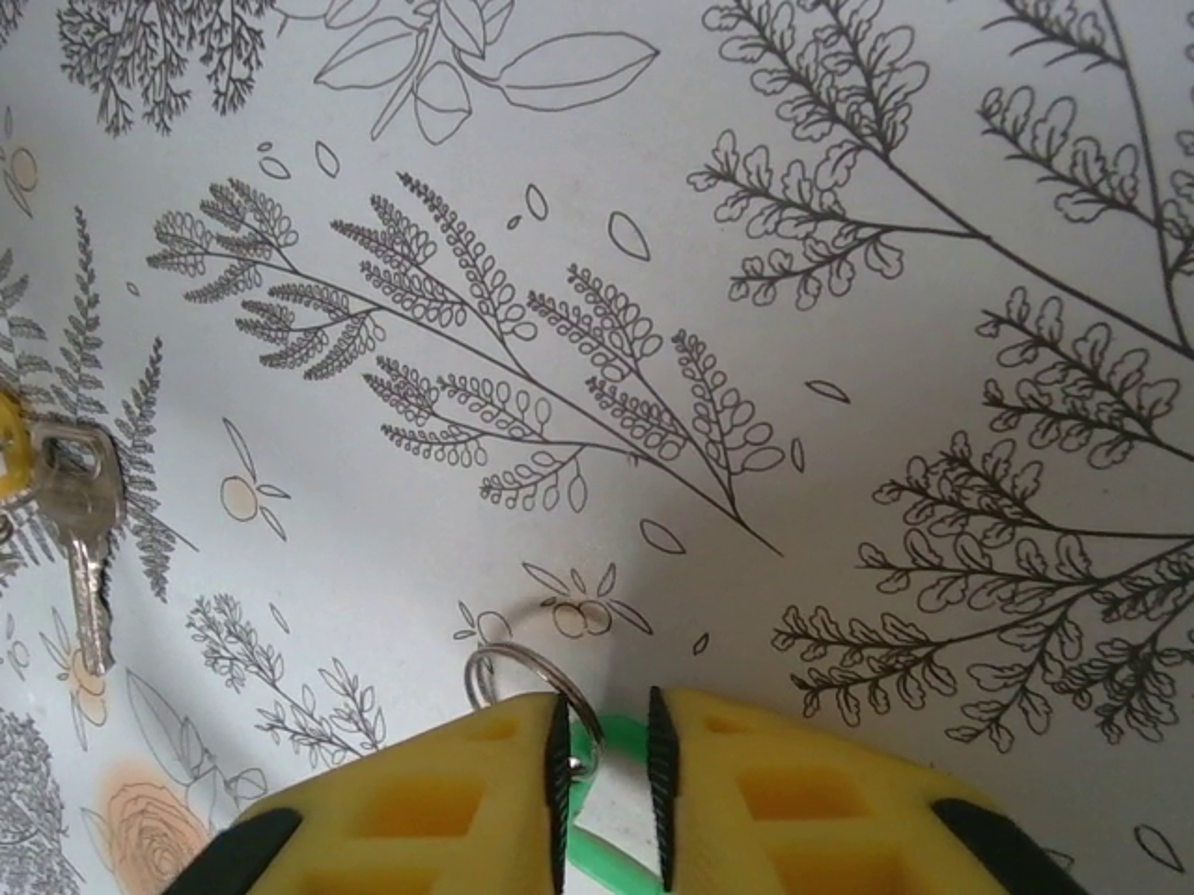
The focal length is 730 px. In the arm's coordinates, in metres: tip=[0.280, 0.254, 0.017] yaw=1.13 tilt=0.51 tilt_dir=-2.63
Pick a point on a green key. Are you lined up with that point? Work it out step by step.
Green key: pixel (601, 830)
Going straight down, the gripper lands at: (627, 704)
Gap right in the image ≈ -0.005 m
Gap up in the image ≈ -0.021 m
Image right, in the arm's axes = (cos(yaw), sin(yaw)) = (cos(1.13), sin(1.13)) = (0.427, 0.904)
Image up, in the arm's axes = (-sin(yaw), cos(yaw)) = (-0.904, 0.427)
Move = gap right × image right + gap up × image up = -0.005 × (0.427, 0.904) + (-0.021) × (-0.904, 0.427) = (0.017, -0.013) m
Goal = tip + move = (0.280, 0.254) + (0.017, -0.013) = (0.297, 0.241) m
Length of the move = √(0.017² + (-0.013)²) = 0.021 m
Lined up (within 0.02 m)? 0.021 ≥ 0.02, so no
